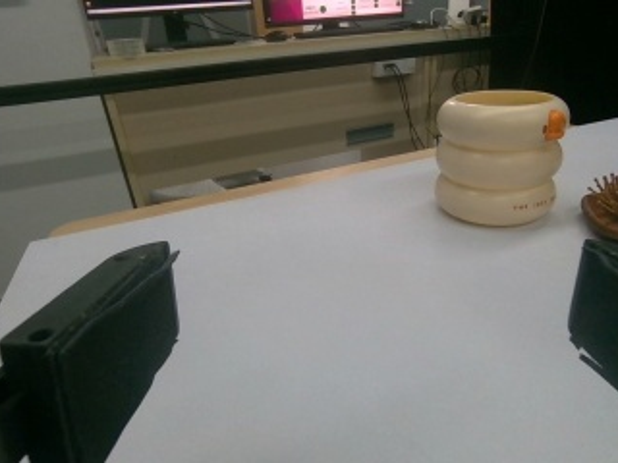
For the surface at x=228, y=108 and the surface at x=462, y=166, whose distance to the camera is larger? The surface at x=228, y=108
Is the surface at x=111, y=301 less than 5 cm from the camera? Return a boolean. False
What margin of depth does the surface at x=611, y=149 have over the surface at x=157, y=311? Approximately 41.9 cm
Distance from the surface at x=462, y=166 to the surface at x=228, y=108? Approximately 122.4 cm
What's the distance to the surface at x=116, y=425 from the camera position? Approximately 7.0 cm
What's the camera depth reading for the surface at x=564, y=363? Approximately 20.6 cm
